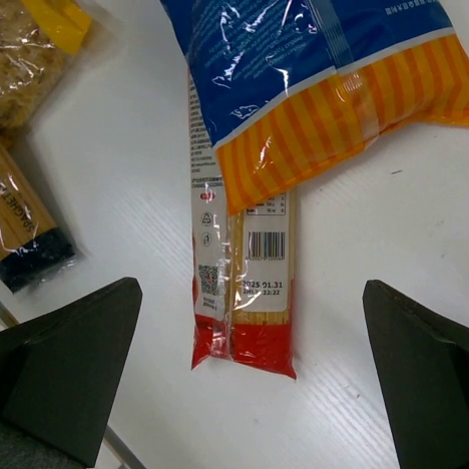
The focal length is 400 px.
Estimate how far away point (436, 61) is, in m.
0.229
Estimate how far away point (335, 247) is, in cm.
29.4
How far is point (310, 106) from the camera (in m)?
0.235
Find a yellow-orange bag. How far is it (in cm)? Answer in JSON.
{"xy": [302, 80], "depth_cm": 23.2}
